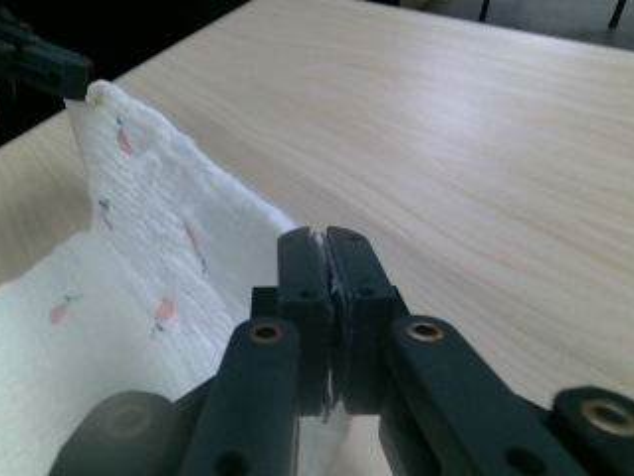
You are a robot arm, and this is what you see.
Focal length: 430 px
the spot at [30, 199]/the spot at [58, 443] farther from lens - the spot at [30, 199]
the spot at [133, 167] z distance from camera - 254 millimeters
the spot at [619, 36] depth estimate - 1467 millimeters
camera depth of the spot at [341, 175] - 325 millimeters
sensor-to-spot at [454, 119] distance - 342 millimeters
